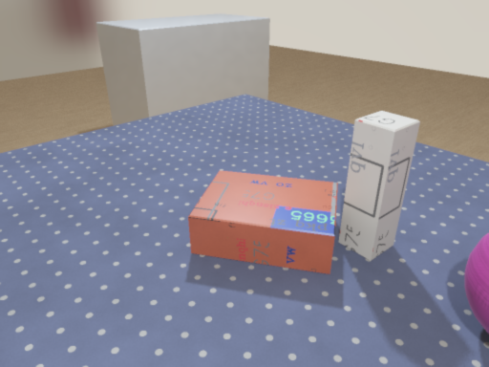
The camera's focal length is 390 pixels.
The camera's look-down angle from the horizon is 28 deg.
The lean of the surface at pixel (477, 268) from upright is 13 deg.
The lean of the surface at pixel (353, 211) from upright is 0 deg.
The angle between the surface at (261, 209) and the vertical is 90 deg.
